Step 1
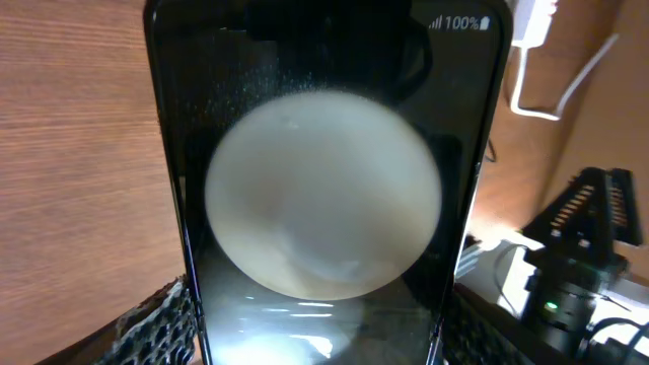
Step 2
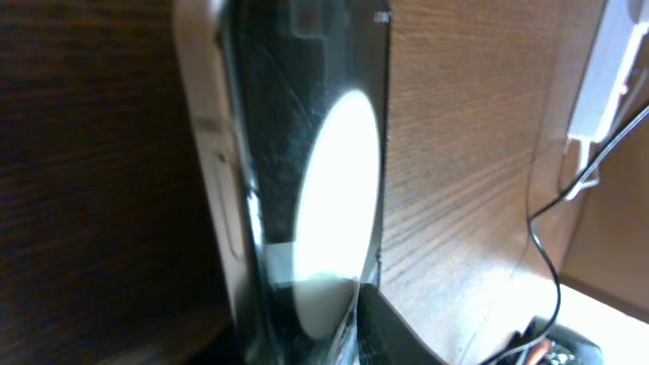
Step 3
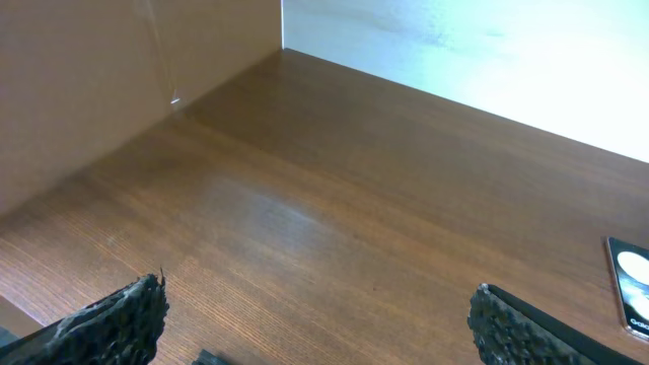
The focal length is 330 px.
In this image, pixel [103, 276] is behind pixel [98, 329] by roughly 332 millimeters.
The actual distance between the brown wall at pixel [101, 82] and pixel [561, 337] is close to 625 millimeters.
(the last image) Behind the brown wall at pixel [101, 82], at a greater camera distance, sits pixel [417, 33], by 240 millimeters.
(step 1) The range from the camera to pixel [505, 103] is 498 millimeters.
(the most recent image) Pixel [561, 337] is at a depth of 65 millimeters.
